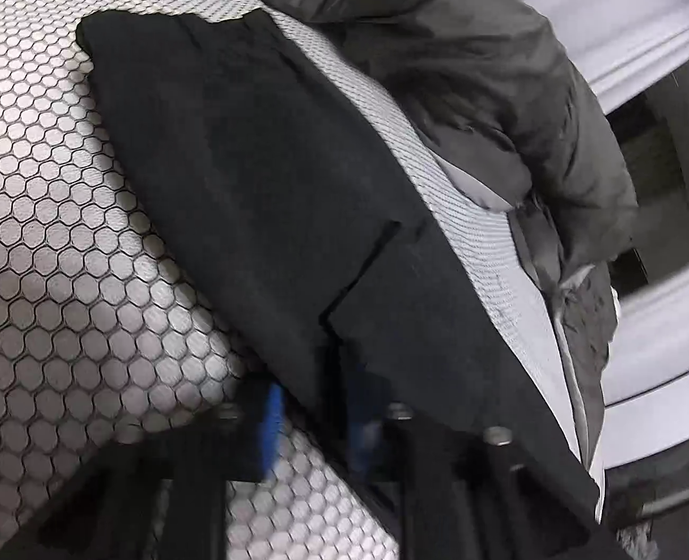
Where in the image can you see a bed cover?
(29,226)

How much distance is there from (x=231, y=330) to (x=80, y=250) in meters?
0.062

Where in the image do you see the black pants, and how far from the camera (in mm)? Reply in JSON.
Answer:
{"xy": [269, 206], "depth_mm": 136}

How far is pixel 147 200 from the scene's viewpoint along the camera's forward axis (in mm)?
105

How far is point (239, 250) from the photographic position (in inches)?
4.75

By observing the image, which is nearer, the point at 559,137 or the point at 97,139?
the point at 97,139

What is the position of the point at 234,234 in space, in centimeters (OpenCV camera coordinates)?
(-4.2, -1.7, 12.1)

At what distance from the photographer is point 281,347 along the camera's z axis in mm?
117

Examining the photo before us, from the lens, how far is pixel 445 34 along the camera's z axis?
0.290m

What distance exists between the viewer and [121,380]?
8.1cm

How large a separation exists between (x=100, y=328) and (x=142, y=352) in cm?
1.6

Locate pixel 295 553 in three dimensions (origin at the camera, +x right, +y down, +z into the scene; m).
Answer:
(-0.016, 0.109, 0.096)

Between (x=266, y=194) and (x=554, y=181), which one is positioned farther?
(x=554, y=181)

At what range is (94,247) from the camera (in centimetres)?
8.7

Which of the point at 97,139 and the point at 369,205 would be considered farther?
the point at 369,205

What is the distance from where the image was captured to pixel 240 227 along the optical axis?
123 millimetres

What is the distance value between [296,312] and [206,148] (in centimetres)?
7.8

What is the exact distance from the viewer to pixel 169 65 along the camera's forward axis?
0.391 ft

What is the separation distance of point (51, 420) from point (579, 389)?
0.797 metres
